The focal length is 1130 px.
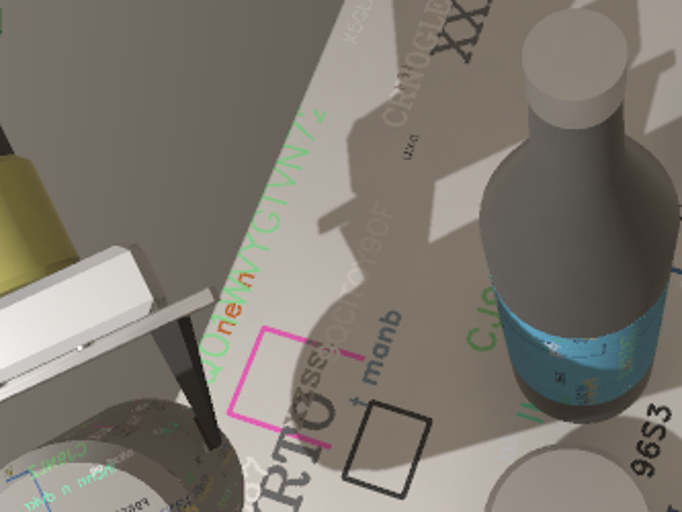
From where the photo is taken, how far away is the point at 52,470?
1.166 feet

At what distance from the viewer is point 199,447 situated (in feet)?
1.386

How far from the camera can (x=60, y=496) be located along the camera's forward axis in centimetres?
35.5

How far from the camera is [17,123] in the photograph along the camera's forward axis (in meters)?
0.814

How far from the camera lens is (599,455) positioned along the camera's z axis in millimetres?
537

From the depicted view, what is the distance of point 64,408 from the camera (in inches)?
38.29

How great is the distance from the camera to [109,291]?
1.361 ft
